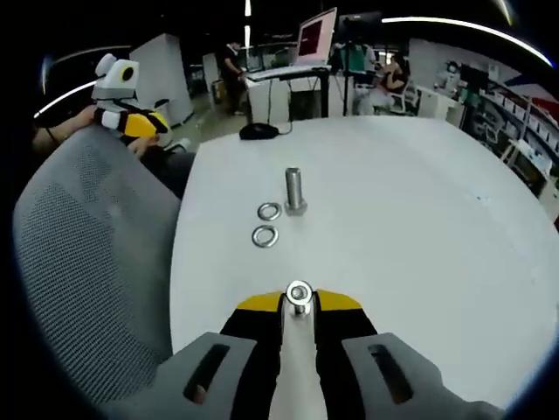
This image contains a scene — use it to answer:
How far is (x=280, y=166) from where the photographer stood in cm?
35.8

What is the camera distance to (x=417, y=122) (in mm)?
590

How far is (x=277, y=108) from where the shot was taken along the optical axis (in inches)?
70.94

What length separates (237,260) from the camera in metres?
0.215

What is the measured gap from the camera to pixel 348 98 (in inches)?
73.95

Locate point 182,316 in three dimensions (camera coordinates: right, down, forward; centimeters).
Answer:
(-12.7, 12.5, 16.0)

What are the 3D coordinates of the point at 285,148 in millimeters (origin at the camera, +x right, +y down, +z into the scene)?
(-16, -141, 414)

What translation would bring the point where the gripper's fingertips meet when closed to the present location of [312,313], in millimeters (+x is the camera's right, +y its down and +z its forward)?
(9, 51, 38)

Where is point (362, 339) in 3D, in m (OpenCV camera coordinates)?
(0.026, 0.048, 0.052)

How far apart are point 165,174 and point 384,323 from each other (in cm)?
84.3

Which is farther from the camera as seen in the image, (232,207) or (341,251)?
(232,207)

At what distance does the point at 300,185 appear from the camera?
0.774 ft

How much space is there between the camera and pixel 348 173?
328 millimetres

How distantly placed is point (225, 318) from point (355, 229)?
0.194 metres

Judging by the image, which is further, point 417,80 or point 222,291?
point 417,80

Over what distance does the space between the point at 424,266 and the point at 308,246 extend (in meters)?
0.157

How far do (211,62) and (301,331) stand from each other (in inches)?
204.19

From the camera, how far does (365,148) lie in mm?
400

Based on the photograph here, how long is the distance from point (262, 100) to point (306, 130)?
5.250 feet

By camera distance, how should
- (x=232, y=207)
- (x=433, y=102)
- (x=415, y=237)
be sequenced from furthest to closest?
(x=433, y=102), (x=232, y=207), (x=415, y=237)

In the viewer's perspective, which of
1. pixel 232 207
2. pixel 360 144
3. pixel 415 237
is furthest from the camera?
pixel 360 144

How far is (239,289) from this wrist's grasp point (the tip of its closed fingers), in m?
0.099

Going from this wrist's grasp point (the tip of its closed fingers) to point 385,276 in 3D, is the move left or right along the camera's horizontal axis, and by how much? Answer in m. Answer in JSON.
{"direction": "right", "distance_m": 0.096}

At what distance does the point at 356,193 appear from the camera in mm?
288

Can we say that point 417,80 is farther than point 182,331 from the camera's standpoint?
Yes

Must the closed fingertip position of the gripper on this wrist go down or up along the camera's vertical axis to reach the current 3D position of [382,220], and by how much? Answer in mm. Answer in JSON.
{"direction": "up", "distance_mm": 39}

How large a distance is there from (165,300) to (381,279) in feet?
0.929
